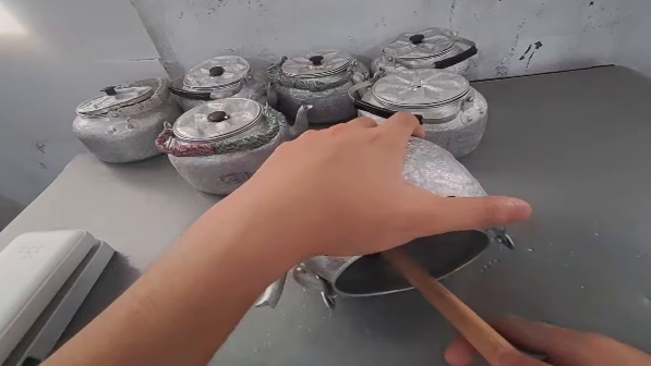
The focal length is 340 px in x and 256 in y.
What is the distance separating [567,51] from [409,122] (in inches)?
21.49

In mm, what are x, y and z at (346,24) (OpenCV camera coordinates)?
(34, -329, 482)

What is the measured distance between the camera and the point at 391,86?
0.364m

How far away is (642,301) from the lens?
272 mm

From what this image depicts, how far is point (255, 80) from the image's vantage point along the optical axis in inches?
18.14

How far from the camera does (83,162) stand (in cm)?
50.5

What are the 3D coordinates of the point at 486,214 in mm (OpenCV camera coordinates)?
(78, 19, 178)

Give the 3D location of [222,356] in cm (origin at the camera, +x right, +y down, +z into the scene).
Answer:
(-7.2, 15.5, 28.9)

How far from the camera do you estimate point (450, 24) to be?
48.5 cm

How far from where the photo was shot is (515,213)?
0.614 ft

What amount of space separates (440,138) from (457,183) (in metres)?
0.147

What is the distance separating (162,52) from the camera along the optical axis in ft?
1.705

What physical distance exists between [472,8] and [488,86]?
0.164 metres

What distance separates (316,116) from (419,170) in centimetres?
28.5

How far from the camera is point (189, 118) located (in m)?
0.384

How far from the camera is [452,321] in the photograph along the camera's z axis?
23.7 cm

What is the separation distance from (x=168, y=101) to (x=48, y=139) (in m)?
0.451
